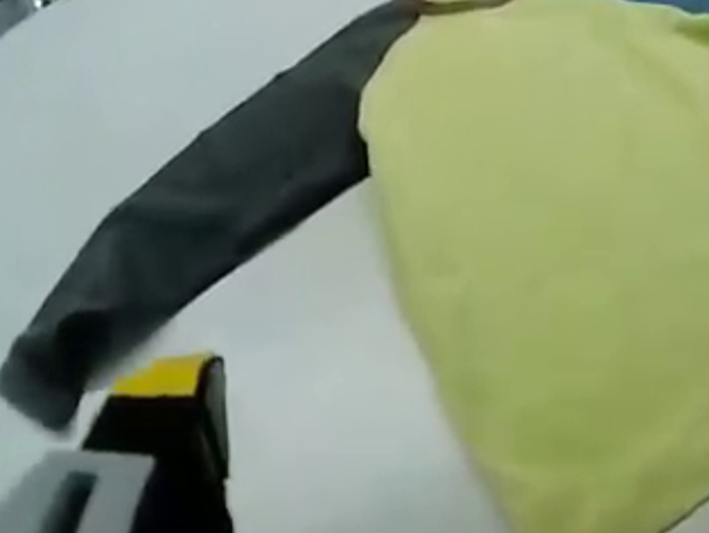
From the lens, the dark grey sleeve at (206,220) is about 11.4 in away.
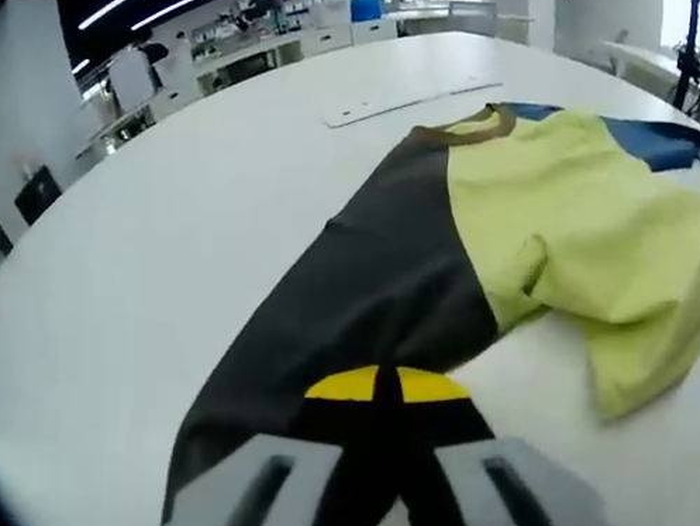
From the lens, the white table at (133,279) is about 9.3 in away.
